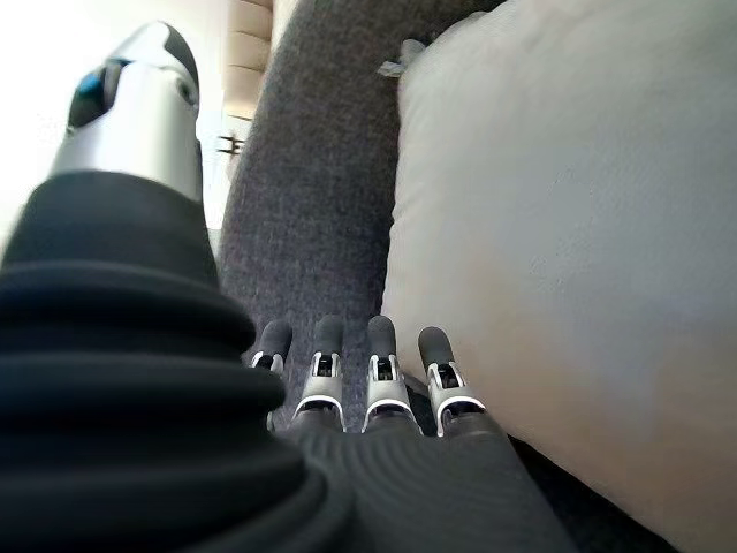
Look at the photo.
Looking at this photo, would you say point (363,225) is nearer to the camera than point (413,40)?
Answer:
no
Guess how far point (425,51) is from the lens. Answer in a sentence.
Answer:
The camera sees point (425,51) at a depth of 28.0 cm.
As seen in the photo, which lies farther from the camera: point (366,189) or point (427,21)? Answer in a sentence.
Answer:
Of point (366,189) and point (427,21), the one with the larger depth is point (366,189).
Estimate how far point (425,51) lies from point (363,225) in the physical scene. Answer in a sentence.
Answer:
The real-world distance between point (363,225) and point (425,51) is approximately 16.0 cm.
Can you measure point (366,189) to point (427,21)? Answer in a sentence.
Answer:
From point (366,189) to point (427,21) it is 14.7 cm.
